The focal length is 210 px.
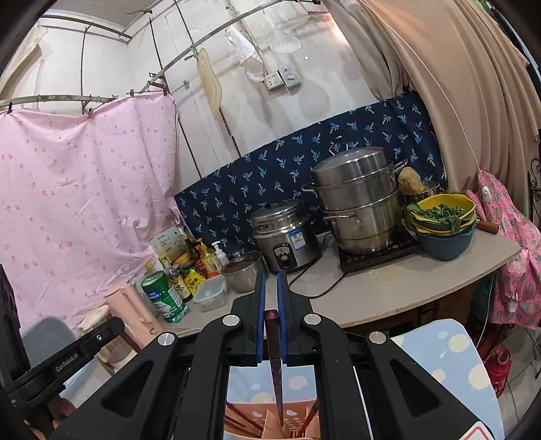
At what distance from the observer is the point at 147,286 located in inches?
28.12

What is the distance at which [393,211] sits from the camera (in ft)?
1.95

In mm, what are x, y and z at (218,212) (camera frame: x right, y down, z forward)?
(-297, -87, 1150)

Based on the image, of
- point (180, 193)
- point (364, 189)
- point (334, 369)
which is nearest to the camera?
point (334, 369)

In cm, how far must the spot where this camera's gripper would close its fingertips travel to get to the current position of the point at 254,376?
47.3

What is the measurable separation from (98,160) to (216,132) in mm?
681

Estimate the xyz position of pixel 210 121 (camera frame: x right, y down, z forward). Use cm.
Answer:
(-35.7, -62.1, 107.5)

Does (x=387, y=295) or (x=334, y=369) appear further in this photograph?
(x=387, y=295)

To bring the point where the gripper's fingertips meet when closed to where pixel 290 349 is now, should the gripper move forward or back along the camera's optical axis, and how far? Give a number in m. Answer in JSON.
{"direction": "back", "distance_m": 0.065}

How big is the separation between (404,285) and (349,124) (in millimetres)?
717

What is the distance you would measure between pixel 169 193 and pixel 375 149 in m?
1.09

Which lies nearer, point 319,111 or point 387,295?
point 387,295

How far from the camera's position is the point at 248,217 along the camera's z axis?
3.693ft

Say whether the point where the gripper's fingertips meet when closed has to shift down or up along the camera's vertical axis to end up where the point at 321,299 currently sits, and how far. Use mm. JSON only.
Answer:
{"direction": "down", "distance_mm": 185}

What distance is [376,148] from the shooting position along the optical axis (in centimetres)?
56.7

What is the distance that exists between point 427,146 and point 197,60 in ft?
3.82

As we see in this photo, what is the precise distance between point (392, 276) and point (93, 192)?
120.3 cm

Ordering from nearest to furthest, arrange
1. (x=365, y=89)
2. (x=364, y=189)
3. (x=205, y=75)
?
1. (x=364, y=189)
2. (x=205, y=75)
3. (x=365, y=89)

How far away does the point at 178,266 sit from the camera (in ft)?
3.30

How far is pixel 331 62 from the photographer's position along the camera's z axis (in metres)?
0.83

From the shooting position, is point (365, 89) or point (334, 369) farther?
point (365, 89)

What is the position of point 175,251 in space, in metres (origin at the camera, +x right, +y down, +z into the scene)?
(-0.541, 0.137, 1.084)

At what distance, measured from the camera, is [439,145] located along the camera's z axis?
0.65 metres

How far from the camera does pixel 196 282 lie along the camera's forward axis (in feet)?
3.15

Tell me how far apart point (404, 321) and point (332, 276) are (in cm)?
31.3

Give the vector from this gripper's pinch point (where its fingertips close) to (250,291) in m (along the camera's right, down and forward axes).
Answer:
(-0.088, 0.225, 0.704)

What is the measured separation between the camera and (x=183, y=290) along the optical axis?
918 mm
